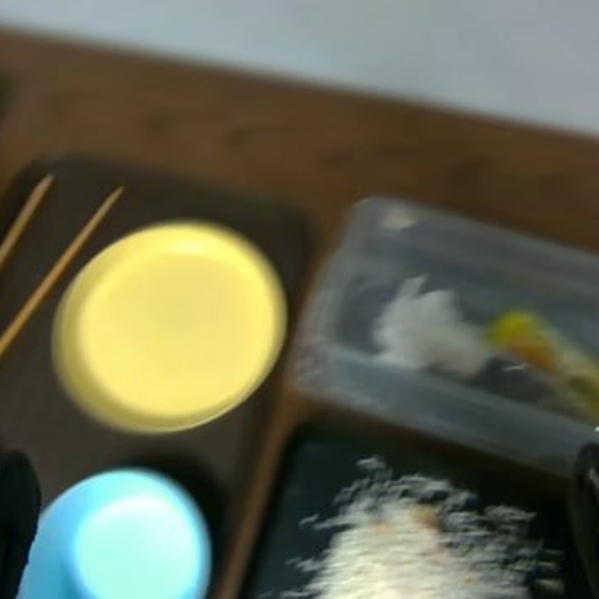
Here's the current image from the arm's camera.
The alignment correction needed for the blue bowl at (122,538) in the gripper's frame is 125 millimetres left and 249 millimetres down.
The along-axis distance from the fingertips to the blue bowl works out to 209 millimetres.
